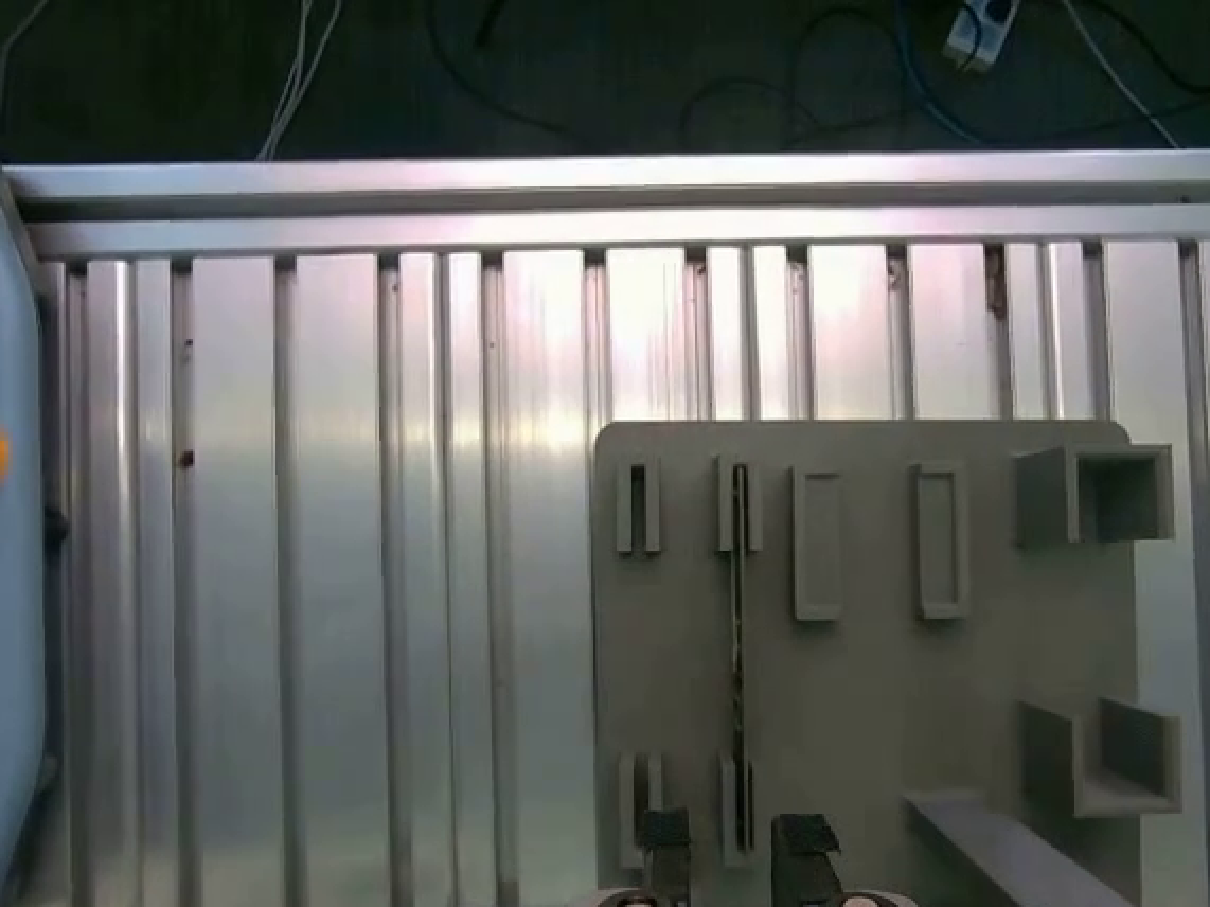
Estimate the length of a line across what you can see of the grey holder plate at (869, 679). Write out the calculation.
Actual span ≈ 20.4 cm
Edges: (598, 710), (1132, 701)
Span in pixels = √((1132 - 598)² + (710 - 701)²) = 534 px
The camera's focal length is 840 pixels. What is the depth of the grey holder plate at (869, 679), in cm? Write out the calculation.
Depth = focal length × actual span / span in pixels = 840 × 20.4 / 534 = 32.1 cm
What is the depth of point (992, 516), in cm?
32.0
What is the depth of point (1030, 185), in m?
0.33
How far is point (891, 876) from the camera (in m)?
0.32
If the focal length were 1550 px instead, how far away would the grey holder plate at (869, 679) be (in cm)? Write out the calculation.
Depth = focal length × actual span / span in pixels = 1550 × 20.4 / 534 = 59.2 cm
